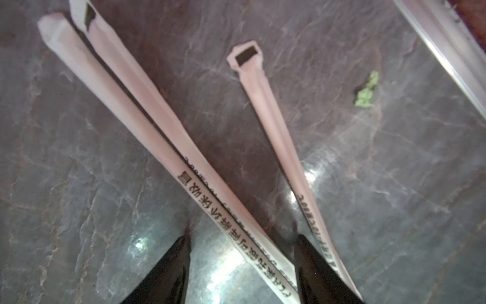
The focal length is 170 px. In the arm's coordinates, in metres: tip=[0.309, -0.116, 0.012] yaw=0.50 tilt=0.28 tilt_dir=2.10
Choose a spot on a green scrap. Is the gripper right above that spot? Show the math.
Green scrap: at (367, 92)
Where the gripper would land: (241, 243)
Error right in the image ≈ 0.061 m
Error up in the image ≈ 0.078 m
Image right, in the arm's axes = (cos(yaw), sin(yaw)) = (cos(0.50), sin(0.50)) = (0.878, 0.479)
Image up, in the arm's axes = (-sin(yaw), cos(yaw)) = (-0.479, 0.878)
Move = error right × image right + error up × image up = 0.061 × (0.878, 0.479) + 0.078 × (-0.479, 0.878) = (0.016, 0.098) m
Goal = tip + move = (0.309, -0.116) + (0.016, 0.098) = (0.325, -0.018) m
Length of the move = √(0.016² + 0.098²) = 0.099 m
Lined up (within 0.02 m)? 0.099 ≥ 0.02, so no
